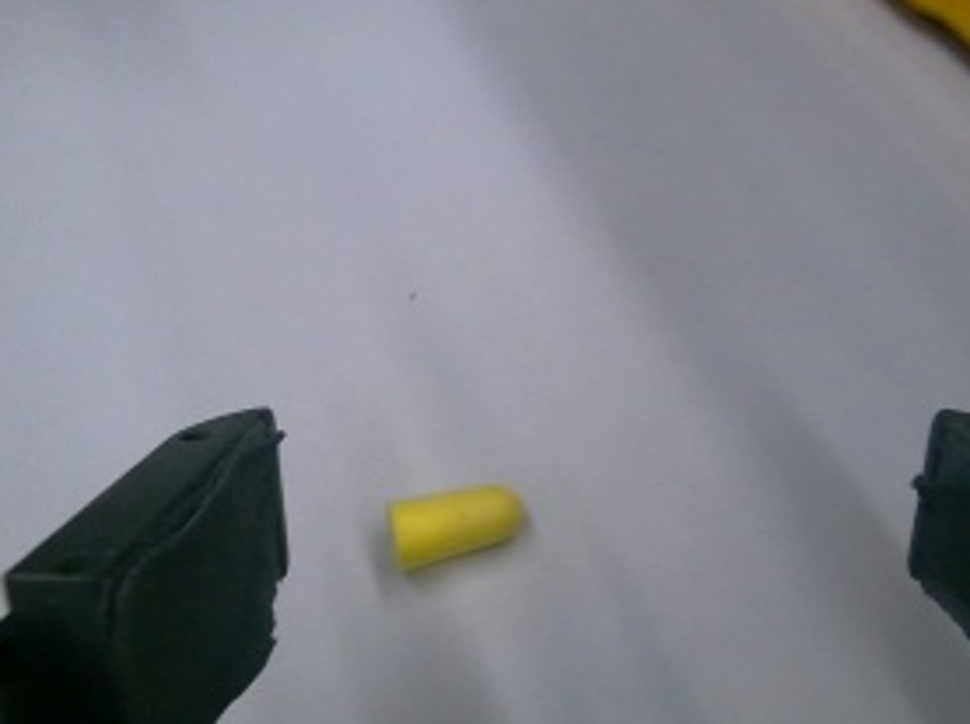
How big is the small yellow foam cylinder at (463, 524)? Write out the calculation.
Physical size ≈ 2.4 cm
Edges: (395, 537), (522, 513)
Size in pixels = sqrt((522 - 395)^2 + (537 - 513)^2) = 129 px
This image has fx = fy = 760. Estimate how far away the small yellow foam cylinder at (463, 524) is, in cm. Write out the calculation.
Depth = focal length * physical size / size in pixels = 760 * 2.4 / 129 = 14.1 cm
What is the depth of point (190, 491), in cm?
7.4
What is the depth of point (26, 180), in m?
0.183
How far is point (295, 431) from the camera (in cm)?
15.3
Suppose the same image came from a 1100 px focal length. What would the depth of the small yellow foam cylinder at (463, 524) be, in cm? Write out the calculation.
Depth = focal length * physical size / size in pixels = 1100 * 2.4 / 129 = 20.5 cm
